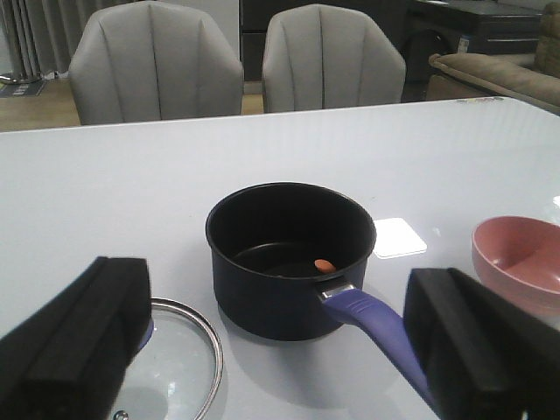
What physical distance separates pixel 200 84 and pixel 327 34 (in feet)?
1.361

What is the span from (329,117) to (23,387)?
2.945 ft

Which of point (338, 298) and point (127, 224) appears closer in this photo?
point (338, 298)

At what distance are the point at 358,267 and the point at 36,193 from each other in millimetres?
491

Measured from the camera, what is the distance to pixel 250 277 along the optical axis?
0.369 m

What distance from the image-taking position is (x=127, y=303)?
0.095m

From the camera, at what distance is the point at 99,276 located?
3.93 inches

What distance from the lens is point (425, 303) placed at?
9.8cm

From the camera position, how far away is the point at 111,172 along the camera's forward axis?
2.262 ft

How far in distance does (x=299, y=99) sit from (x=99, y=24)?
0.575 meters

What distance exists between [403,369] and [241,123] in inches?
26.69

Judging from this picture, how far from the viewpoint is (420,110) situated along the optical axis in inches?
39.07

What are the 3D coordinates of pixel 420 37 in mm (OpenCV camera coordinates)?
(648, -718, 2012)

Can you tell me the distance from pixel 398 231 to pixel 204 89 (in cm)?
80.9

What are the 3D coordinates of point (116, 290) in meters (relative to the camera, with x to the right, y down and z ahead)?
(-0.036, 0.022, 0.095)

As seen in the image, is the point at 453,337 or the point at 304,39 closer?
the point at 453,337

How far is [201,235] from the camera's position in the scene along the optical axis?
0.554m

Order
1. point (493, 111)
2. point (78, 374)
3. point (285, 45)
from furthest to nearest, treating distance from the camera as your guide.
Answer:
1. point (285, 45)
2. point (493, 111)
3. point (78, 374)

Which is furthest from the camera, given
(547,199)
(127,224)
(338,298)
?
(547,199)

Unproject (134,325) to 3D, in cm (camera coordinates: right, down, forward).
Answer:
(-3.3, 3.0, 9.9)

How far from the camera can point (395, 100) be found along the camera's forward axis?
51.68 inches

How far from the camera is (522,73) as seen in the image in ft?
4.966
